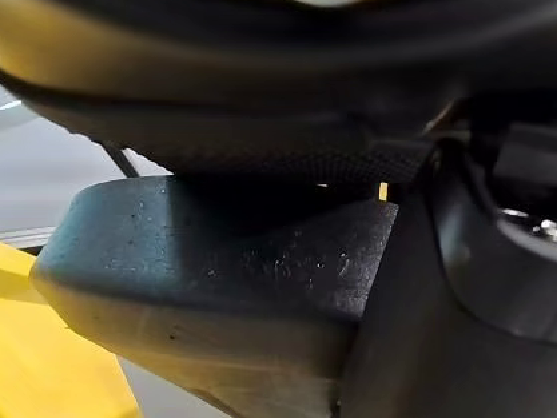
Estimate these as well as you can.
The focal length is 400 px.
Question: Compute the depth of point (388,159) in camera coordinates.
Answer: 6.5 cm

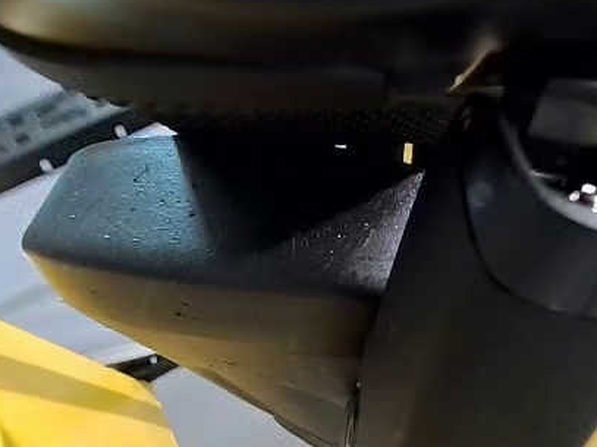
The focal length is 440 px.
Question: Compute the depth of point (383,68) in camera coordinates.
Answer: 5.3 cm

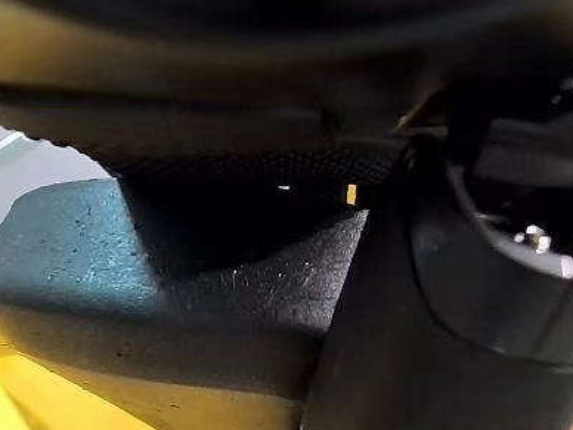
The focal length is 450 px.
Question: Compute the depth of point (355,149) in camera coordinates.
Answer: 6.5 cm

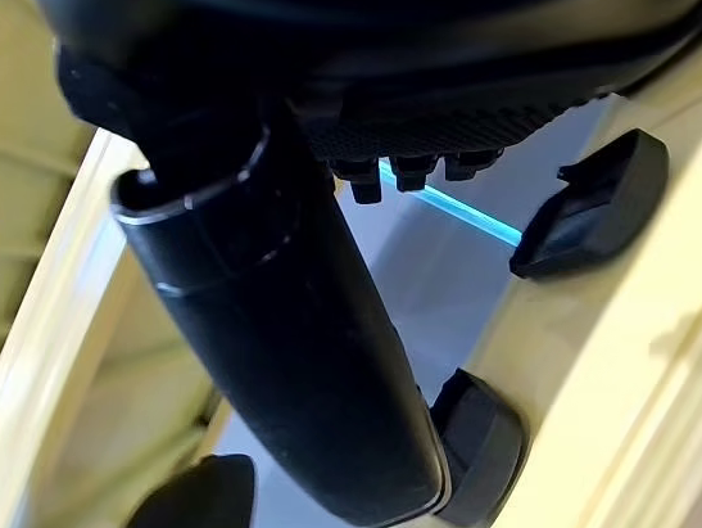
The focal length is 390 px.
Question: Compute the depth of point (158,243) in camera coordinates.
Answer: 5.0 cm

